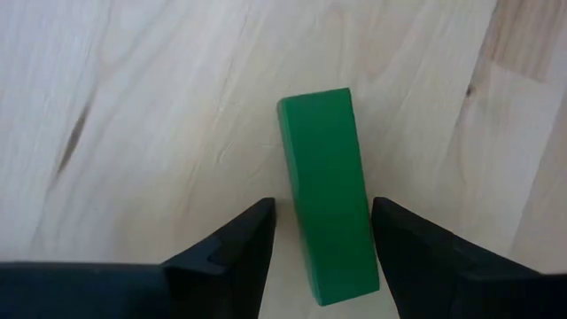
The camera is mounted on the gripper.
(1) Quick check: width of the green block?
Solution: 2.4 centimetres.
(2) How long is the green block from one end to the other?
Solution: 7.1 centimetres.
